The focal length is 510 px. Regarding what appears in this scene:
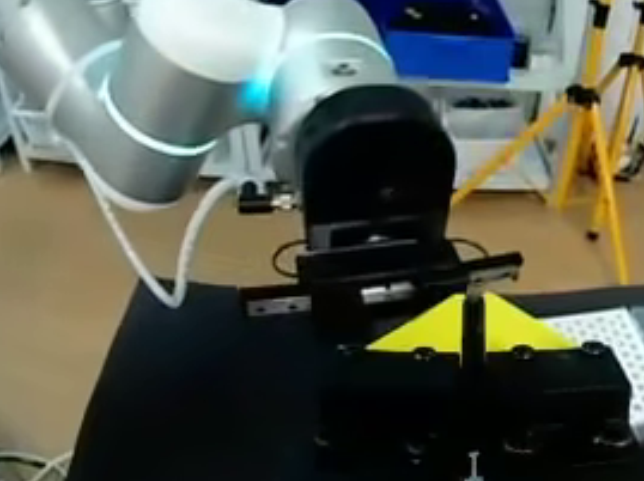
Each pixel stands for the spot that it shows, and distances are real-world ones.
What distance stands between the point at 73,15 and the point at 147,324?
32.9cm

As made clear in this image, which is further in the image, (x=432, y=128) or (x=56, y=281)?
(x=56, y=281)

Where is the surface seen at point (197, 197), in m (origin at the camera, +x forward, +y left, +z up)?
(1.962, 0.496, 0.147)

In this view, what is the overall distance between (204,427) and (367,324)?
0.958ft

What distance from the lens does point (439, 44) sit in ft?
4.550

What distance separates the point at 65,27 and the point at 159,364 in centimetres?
33.0

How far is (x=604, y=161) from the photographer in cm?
138.0

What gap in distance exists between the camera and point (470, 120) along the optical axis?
5.858ft

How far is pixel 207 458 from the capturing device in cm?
42.9

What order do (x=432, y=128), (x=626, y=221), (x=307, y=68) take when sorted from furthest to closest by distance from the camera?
(x=626, y=221) > (x=307, y=68) > (x=432, y=128)

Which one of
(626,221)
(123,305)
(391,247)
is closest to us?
(391,247)

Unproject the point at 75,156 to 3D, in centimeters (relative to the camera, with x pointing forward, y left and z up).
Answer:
(36.7, 20.1, 5.1)

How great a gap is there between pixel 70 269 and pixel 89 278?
4.31 inches

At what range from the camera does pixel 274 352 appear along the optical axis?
51.5 centimetres

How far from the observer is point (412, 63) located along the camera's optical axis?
144.9 centimetres

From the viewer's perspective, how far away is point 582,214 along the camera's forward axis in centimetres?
175.4

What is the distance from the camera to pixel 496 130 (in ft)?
5.971

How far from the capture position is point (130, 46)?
0.302 metres

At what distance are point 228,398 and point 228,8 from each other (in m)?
0.348

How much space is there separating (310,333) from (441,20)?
57.61 inches

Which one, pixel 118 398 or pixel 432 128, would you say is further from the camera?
pixel 118 398

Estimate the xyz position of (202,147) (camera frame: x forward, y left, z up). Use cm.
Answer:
(35.6, 8.8, 6.2)

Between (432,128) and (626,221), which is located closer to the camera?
(432,128)
